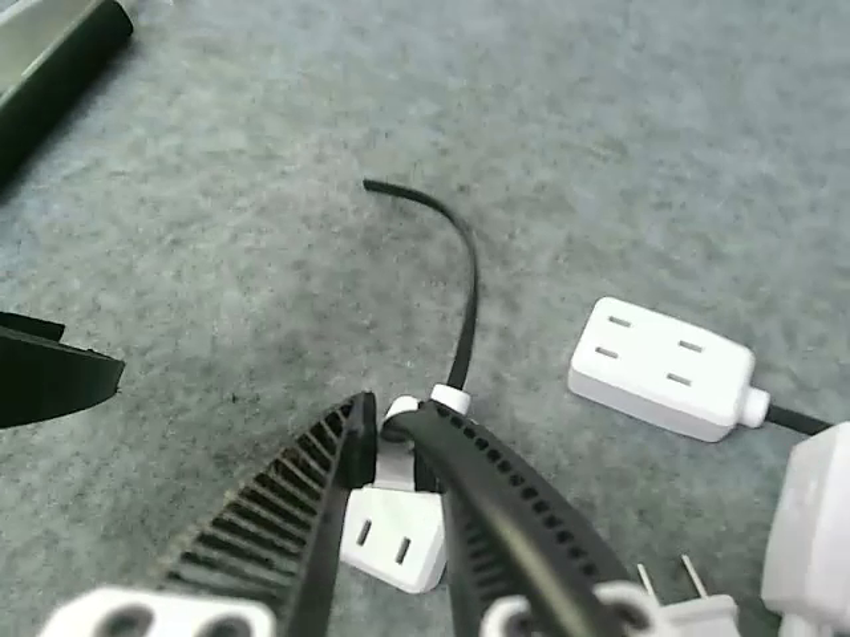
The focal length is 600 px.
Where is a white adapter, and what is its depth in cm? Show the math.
Pixel: (662, 370)
Edges: (655, 423), (691, 325)
Span in the image = sqrt((691 - 655)^2 + (423 - 325)^2) = 104 px
Actual span: about 3.2 cm
Depth = focal length * actual span / span in the image = 600 * 3.2 / 104 = 18.5 cm
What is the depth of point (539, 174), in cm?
25.2
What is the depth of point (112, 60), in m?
0.33
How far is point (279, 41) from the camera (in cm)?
32.4
